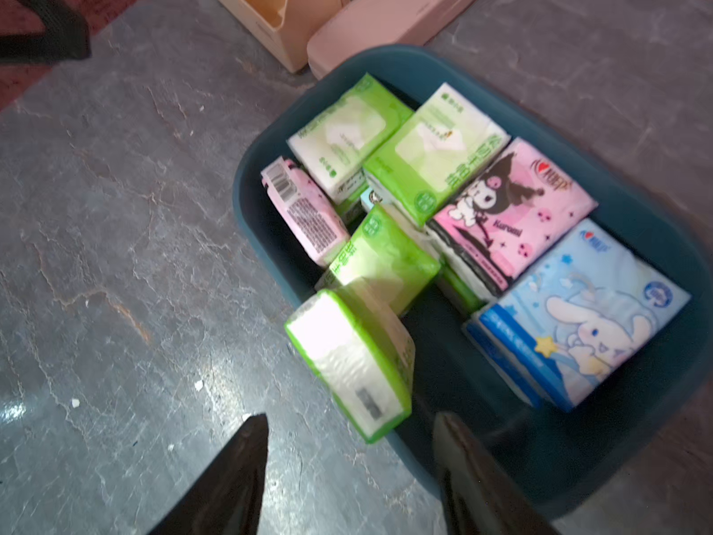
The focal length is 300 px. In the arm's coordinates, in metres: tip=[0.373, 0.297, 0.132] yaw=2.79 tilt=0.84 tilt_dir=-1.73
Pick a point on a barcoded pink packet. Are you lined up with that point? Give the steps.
Barcoded pink packet: pixel (303, 205)
Going straight down, the gripper lands at: (357, 426)
Gap right in the picture ≈ -0.041 m
Gap up in the picture ≈ 0.112 m
Picture right, in the arm's axes = (cos(yaw), sin(yaw)) = (cos(2.79), sin(2.79)) = (-0.939, 0.344)
Picture up, in the arm's axes = (-sin(yaw), cos(yaw)) = (-0.344, -0.939)
Move = gap right × picture right + gap up × picture up = -0.041 × (-0.939, 0.344) + 0.112 × (-0.344, -0.939) = (0.000, -0.119) m
Goal = tip + move = (0.373, 0.297) + (0.000, -0.119) = (0.373, 0.178) m
Distance to move = √(0.000² + (-0.119)²) = 0.119 m
Lined up (within 0.02 m)? 0.119 ≥ 0.02, so no
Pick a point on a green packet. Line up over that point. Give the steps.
Green packet: pixel (350, 339)
Going straight down, the gripper lands at: (357, 426)
Gap right in the picture ≈ -0.001 m
Gap up in the picture ≈ 0.028 m
Picture right, in the arm's axes = (cos(yaw), sin(yaw)) = (cos(2.79), sin(2.79)) = (-0.939, 0.344)
Picture up, in the arm's axes = (-sin(yaw), cos(yaw)) = (-0.344, -0.939)
Move = gap right × picture right + gap up × picture up = -0.001 × (-0.939, 0.344) + 0.028 × (-0.344, -0.939) = (-0.009, -0.027) m
Goal = tip + move = (0.373, 0.297) + (-0.009, -0.027) = (0.364, 0.270) m
Distance to move = √((-0.009)² + (-0.027)²) = 0.028 m
Lined up already (within 0.02 m)? 0.028 ≥ 0.02, so no
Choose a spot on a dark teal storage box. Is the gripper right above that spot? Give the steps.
Dark teal storage box: pixel (558, 452)
Going straight down, the gripper lands at: (357, 426)
Gap right in the picture ≈ 0.086 m
Gap up in the picture ≈ -0.013 m
Picture right, in the arm's axes = (cos(yaw), sin(yaw)) = (cos(2.79), sin(2.79)) = (-0.939, 0.344)
Picture up, in the arm's axes = (-sin(yaw), cos(yaw)) = (-0.344, -0.939)
Move = gap right × picture right + gap up × picture up = 0.086 × (-0.939, 0.344) + (-0.013) × (-0.344, -0.939) = (-0.076, 0.042) m
Goal = tip + move = (0.373, 0.297) + (-0.076, 0.042) = (0.297, 0.339) m
Distance to move = √((-0.076)² + 0.042²) = 0.087 m
Lined up (within 0.02 m)? 0.087 ≥ 0.02, so no
